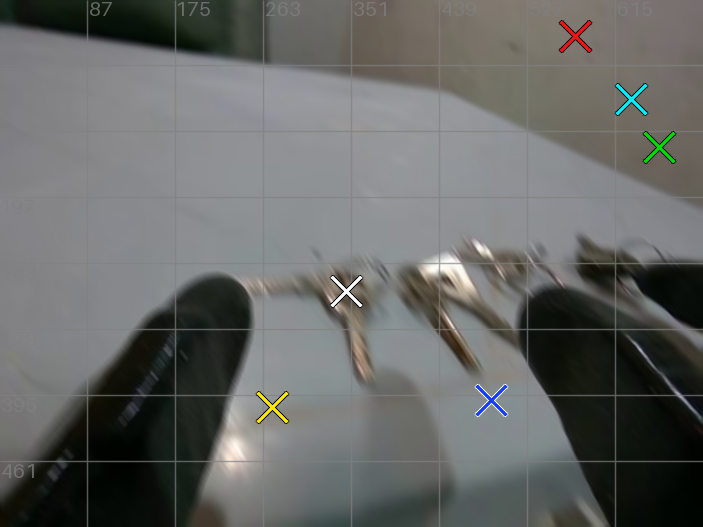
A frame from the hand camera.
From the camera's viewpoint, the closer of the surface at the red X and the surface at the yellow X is the surface at the yellow X.
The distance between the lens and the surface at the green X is 82 centimeters.
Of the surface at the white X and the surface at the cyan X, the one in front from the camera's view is the surface at the white X.
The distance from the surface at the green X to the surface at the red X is 28 centimeters.
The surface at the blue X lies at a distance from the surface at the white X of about 7 centimeters.
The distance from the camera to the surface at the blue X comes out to 15 centimeters.
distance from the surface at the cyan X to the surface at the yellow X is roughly 96 centimeters
